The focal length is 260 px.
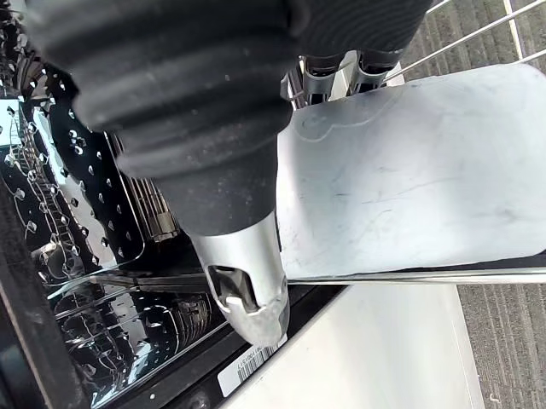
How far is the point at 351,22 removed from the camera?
0.214ft

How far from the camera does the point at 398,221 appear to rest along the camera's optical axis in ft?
0.322

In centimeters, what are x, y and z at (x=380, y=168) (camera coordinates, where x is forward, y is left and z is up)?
(9.9, -4.4, 1.7)

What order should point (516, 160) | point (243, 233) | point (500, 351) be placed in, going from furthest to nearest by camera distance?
point (500, 351), point (516, 160), point (243, 233)

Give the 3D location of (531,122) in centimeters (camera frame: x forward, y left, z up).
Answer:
(9.6, -10.1, 3.5)

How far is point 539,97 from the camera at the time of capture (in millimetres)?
97

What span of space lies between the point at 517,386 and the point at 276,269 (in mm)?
760

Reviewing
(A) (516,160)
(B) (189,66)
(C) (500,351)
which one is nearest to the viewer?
(B) (189,66)

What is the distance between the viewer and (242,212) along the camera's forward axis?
0.063 m

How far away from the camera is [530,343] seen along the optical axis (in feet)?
1.629

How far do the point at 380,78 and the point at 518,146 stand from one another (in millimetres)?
60

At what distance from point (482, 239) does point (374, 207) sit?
0.041 metres

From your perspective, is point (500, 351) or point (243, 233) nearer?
point (243, 233)

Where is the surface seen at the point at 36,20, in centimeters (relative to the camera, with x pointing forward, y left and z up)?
(3.7, 3.4, 2.8)

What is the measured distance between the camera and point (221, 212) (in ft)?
0.202

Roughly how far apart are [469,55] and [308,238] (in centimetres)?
63.3

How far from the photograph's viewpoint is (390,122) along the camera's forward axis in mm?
101

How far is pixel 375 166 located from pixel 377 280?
1.77 inches

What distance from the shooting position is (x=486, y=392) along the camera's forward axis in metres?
0.549

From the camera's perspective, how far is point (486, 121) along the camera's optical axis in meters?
0.097

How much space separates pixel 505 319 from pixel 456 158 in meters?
0.638

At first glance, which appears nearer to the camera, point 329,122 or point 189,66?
point 189,66

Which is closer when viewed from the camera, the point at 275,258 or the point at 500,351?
the point at 275,258
